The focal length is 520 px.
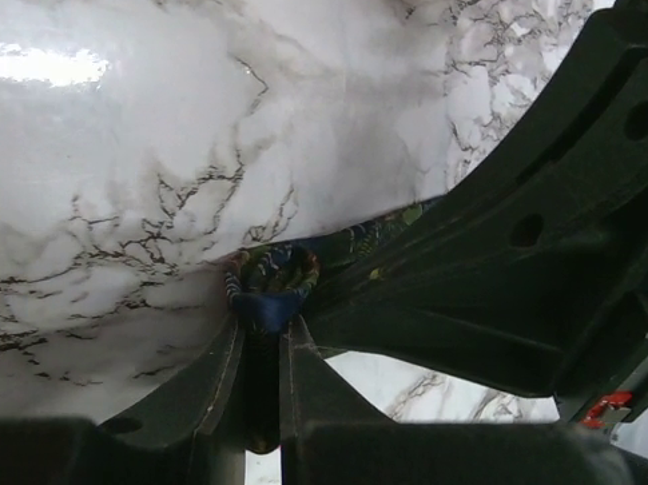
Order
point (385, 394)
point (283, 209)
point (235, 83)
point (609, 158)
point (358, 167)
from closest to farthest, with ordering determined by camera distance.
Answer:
1. point (609, 158)
2. point (235, 83)
3. point (283, 209)
4. point (358, 167)
5. point (385, 394)

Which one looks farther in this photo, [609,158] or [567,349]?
[567,349]

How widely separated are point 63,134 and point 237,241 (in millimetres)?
63

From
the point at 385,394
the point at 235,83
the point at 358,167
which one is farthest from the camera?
the point at 385,394

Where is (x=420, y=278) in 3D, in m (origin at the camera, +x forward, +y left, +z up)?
(0.147, -0.026, -0.010)

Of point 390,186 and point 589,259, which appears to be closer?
point 589,259

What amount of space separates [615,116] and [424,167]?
131 millimetres

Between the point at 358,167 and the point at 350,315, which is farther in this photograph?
the point at 358,167

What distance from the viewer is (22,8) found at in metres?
0.11

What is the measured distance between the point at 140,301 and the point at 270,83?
80 millimetres

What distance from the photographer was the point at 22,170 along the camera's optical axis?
11.8cm

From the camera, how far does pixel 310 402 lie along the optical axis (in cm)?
8.3

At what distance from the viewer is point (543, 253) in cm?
13.9

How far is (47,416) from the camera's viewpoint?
132 mm

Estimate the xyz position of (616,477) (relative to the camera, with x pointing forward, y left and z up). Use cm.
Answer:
(3.5, -1.9, -1.5)

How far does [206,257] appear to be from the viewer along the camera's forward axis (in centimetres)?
16.1

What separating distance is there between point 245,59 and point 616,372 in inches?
5.30

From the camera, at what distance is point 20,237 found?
12.0 centimetres

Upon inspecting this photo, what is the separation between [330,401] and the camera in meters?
0.08

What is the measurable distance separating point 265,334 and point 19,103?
77 mm

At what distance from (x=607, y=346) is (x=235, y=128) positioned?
120 millimetres

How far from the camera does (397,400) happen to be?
0.27 meters

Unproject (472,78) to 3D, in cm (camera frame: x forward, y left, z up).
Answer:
(26.2, -7.2, 8.0)
